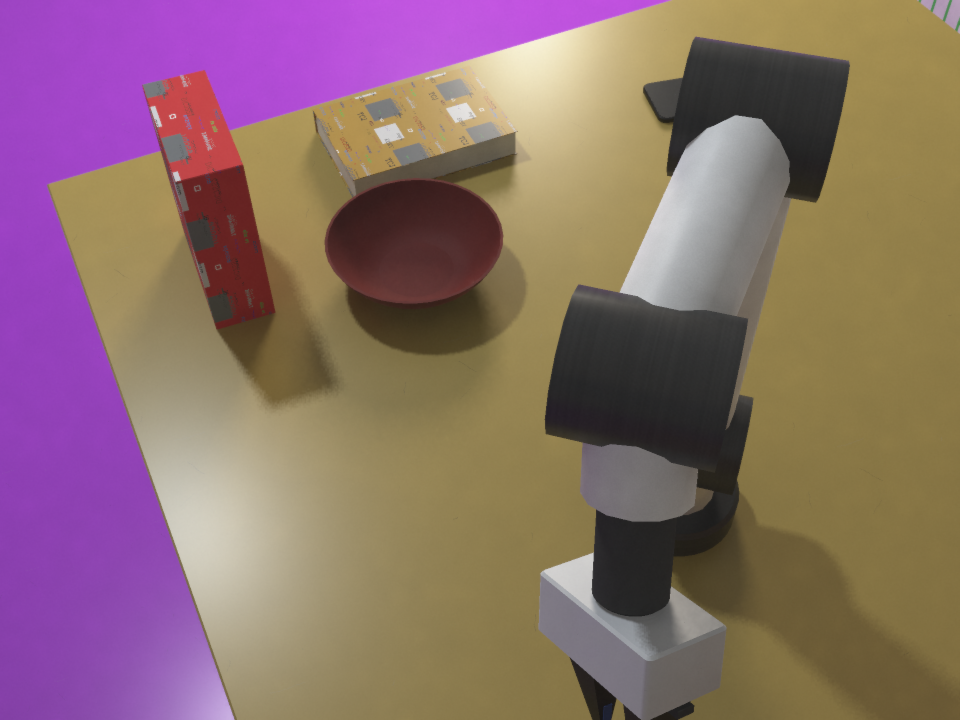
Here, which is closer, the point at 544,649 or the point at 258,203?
the point at 544,649

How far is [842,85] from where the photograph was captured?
2.139ft

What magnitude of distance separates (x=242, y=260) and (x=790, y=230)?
59.6 cm

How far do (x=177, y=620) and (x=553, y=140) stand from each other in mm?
898

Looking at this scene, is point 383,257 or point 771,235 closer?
point 771,235

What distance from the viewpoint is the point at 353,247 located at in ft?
4.070

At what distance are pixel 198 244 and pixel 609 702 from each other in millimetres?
611

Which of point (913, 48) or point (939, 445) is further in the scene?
point (913, 48)

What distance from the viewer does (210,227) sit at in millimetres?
1092

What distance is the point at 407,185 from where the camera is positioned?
1.265m

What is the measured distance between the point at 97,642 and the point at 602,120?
1.034 meters

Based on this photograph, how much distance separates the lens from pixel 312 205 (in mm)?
1314

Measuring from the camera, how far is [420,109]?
136.8 cm

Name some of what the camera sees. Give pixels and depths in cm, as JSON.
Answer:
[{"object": "bowl", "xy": [414, 242], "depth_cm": 126.7}]

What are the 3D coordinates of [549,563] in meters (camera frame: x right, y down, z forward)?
(0.061, 0.179, 1.015)

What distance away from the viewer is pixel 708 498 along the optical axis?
100.5 centimetres

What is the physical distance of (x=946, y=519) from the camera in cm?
103.9

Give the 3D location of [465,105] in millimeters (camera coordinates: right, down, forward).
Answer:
(-17, -302, 1372)
